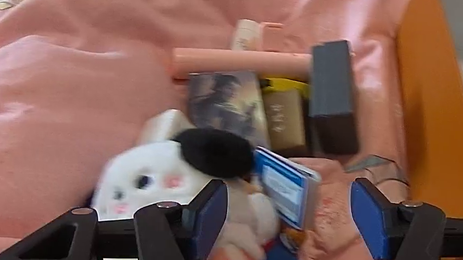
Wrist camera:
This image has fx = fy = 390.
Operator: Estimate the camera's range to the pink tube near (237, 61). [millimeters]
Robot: approximately 352 millimeters
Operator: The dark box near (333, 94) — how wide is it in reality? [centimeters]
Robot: approximately 3.9 centimeters
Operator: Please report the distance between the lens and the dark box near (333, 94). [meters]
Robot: approximately 0.322 meters
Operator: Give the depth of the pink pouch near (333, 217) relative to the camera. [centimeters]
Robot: approximately 32.5 centimeters
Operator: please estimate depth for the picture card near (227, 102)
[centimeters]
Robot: approximately 32.1 centimeters
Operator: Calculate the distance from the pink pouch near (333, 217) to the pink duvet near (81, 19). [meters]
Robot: approximately 0.271 meters
